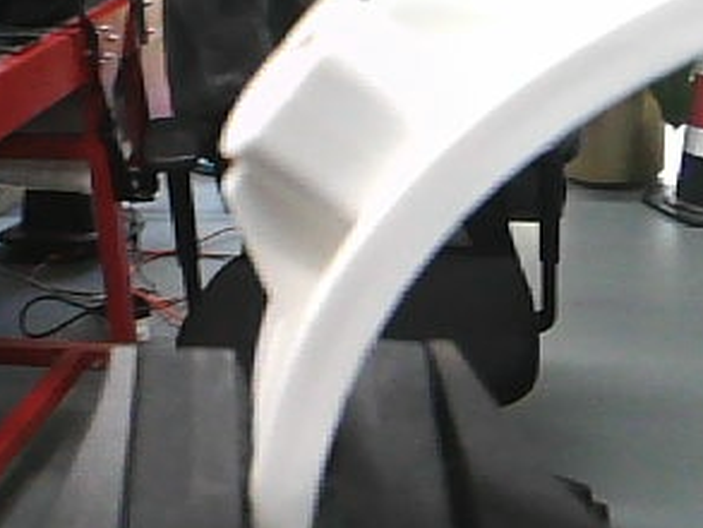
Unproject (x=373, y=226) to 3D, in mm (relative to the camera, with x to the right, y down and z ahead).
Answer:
(1, -2, 79)

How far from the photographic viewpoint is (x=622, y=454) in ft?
7.187

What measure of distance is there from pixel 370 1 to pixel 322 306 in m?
0.027

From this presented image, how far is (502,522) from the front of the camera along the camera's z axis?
0.274ft

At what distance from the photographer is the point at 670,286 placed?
2755mm

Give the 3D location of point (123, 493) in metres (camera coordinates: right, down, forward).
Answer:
(-0.016, 0.016, 0.086)

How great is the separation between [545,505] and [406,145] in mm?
26

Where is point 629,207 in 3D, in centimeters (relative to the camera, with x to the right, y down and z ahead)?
(72.5, -15.0, 318.8)

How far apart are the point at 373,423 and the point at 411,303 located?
4.637ft

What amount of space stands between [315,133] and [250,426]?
0.024 m

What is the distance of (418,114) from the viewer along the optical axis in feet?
0.272

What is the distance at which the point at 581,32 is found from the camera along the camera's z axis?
0.255ft

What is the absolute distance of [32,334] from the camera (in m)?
2.566

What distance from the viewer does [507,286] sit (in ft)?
5.151

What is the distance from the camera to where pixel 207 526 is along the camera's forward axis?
0.084 meters

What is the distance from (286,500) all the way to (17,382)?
2445 mm

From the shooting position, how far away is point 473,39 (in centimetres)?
8.7

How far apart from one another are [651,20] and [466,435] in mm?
35
